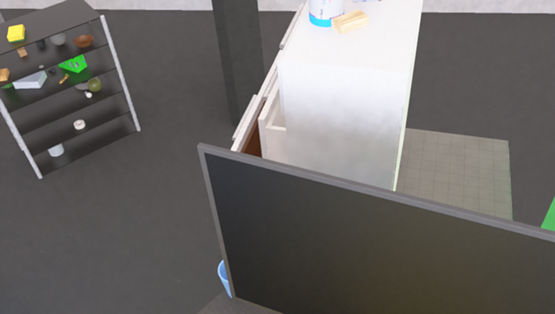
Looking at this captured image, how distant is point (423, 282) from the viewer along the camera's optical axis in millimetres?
685

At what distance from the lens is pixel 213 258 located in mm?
2141

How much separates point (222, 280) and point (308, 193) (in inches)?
18.18

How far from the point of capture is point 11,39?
2181mm

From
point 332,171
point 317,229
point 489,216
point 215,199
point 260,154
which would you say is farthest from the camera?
point 260,154

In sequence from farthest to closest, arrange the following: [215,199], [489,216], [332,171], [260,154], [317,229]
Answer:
[260,154] > [332,171] > [215,199] > [317,229] > [489,216]

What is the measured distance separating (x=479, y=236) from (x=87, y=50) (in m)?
2.160

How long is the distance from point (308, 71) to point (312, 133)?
0.415 ft

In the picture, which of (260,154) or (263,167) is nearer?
(263,167)

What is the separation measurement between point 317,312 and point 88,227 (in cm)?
171.2

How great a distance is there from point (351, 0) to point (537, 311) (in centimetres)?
58.8

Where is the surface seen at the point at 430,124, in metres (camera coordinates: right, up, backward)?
(0.775, 0.164, -2.654)

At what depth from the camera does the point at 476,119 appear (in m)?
2.661

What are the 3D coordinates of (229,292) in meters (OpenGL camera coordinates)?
(-0.100, -0.281, -1.083)

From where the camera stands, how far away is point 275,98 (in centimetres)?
98.7

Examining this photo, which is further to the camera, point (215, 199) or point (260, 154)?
point (260, 154)

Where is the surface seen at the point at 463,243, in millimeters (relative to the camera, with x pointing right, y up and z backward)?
(215, -99, -604)

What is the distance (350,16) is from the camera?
2.844 feet

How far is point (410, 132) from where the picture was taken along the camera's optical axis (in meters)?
1.443

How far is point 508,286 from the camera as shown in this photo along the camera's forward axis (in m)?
0.624

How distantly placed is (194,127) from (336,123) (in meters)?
1.961

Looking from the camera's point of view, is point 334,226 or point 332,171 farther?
point 332,171

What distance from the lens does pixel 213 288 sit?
6.688 ft
